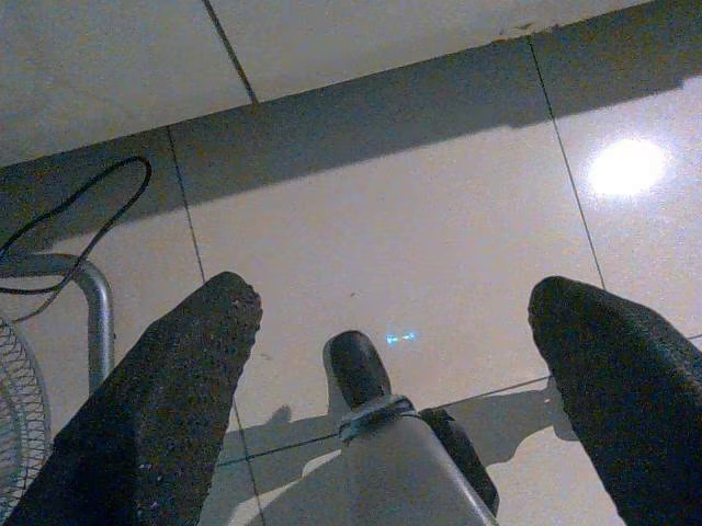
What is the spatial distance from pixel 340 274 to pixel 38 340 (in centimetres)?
43.3

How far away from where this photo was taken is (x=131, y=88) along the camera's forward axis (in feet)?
1.618

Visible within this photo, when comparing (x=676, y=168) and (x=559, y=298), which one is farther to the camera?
(x=676, y=168)

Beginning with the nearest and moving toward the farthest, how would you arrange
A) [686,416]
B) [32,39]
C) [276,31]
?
[686,416] → [32,39] → [276,31]

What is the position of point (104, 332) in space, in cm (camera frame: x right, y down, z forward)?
(-35.3, 10.1, 62.9)

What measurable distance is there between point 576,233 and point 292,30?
0.481m

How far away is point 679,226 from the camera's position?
2.136 feet

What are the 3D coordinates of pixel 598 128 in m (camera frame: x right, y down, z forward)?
(0.368, -0.200, 0.664)

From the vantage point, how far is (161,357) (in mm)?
70

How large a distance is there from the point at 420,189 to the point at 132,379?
2.036 feet

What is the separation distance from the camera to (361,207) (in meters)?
0.659

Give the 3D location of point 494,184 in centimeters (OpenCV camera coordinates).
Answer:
(20.9, -11.4, 65.9)

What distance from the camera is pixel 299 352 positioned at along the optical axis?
0.644m

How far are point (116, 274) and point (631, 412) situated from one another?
69.8cm

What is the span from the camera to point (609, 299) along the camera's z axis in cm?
8.1

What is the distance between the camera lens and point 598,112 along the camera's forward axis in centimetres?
66.5

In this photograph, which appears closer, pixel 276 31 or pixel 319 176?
pixel 276 31

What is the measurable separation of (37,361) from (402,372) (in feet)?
1.678

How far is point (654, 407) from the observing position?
0.217 ft

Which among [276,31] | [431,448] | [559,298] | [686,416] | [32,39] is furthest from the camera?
[276,31]

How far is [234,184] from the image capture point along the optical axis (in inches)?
26.14

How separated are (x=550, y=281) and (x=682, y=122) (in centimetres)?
74.9

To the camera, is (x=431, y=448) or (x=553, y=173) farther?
(x=553, y=173)
